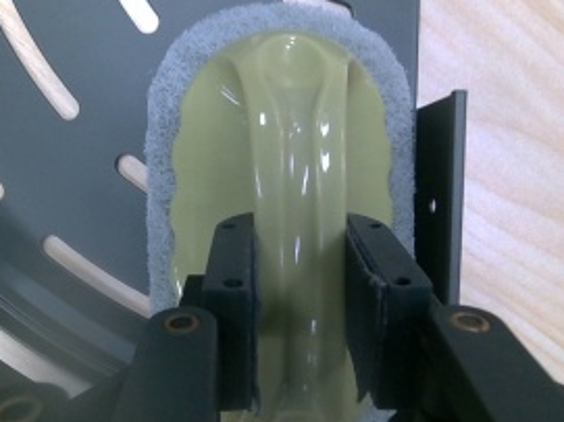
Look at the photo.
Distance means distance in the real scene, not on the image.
### Between point [30, 28] and point [259, 225], how far is it?
4.8 inches

### Between point [265, 65] and point [142, 144], how far is it?
3.0 inches

### Between point [177, 181] and point [286, 213], how far is it?
1.5 inches

### Point [177, 181] nearer to the lens than point [265, 65]?
No

### Tell me how far into the scene point [30, 28] sits, measured from the camera.
6.0 inches

### What depth does the camera see point [142, 144] at?
6.2 inches

### Depth reading at point [286, 213]?
3.6 inches

### Is point [73, 21] more in the foreground than point [259, 225]?
No

